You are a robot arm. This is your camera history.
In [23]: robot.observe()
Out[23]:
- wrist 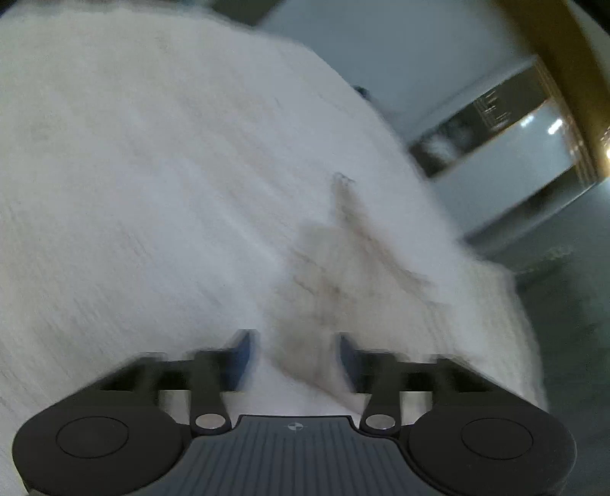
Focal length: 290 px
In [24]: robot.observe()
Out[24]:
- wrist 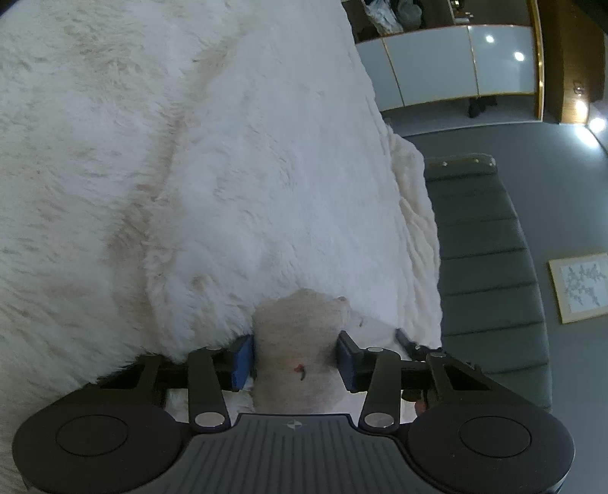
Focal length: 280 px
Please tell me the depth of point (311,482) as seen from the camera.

1.7 inches

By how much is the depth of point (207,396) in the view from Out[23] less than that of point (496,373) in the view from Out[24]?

34.7 inches

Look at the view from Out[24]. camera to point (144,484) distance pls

1.5 inches

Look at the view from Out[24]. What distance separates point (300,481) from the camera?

1.7 inches

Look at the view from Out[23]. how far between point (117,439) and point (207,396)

1.1 inches

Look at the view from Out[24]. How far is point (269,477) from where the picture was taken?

1.8 inches

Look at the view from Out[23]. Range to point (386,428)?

2.3 inches

